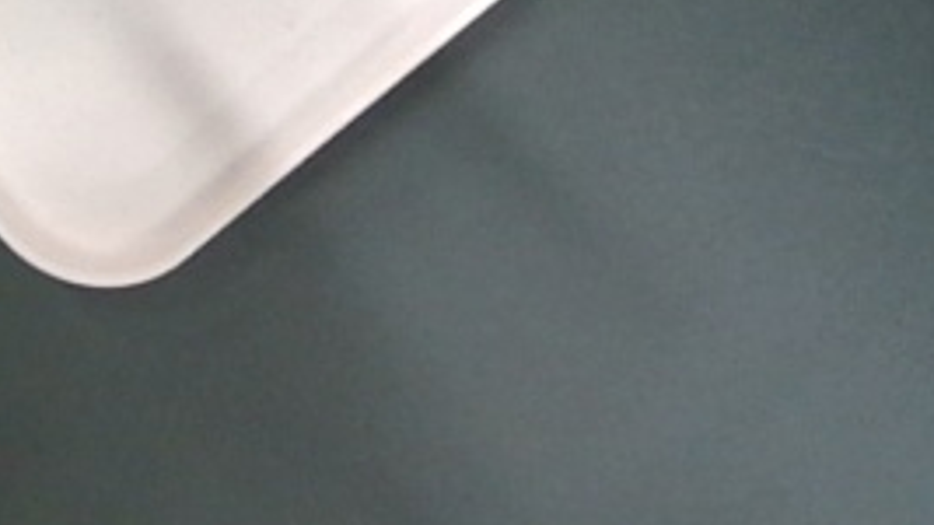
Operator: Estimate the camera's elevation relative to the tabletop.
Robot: About 13.3 inches.
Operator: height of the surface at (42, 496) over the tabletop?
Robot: About 0.0 inches.
